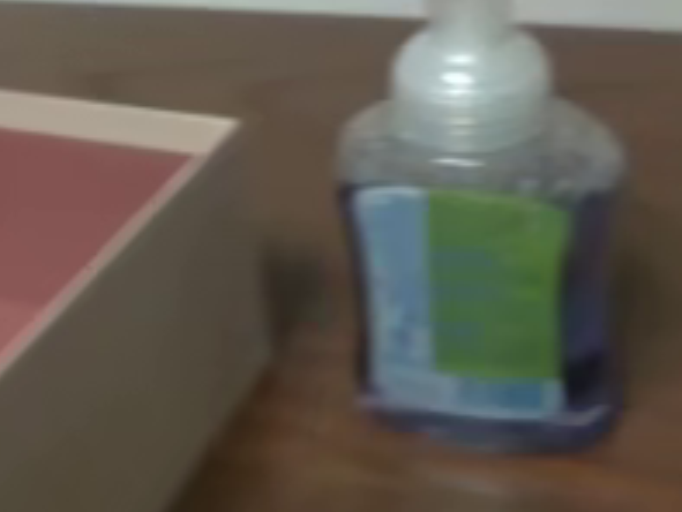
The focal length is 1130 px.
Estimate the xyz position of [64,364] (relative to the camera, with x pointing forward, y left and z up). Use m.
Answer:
(0.282, 0.067, -0.026)

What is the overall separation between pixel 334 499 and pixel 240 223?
8.9 centimetres

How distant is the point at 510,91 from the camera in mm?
285

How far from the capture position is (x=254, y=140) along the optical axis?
1.741ft

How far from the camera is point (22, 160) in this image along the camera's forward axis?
1.283 ft

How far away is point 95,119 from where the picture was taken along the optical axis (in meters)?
0.369

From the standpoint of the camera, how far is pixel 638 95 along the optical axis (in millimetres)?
536

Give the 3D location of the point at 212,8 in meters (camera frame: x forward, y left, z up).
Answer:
(0.669, 0.075, 0.149)

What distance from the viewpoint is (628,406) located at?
36.0 centimetres

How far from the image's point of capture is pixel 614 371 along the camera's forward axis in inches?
14.74

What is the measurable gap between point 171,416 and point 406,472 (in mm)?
73

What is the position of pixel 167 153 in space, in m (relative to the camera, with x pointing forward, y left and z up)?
(0.363, 0.054, 0.033)

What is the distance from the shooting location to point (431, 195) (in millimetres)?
299

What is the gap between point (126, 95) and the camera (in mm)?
581

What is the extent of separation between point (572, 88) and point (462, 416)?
0.253 metres
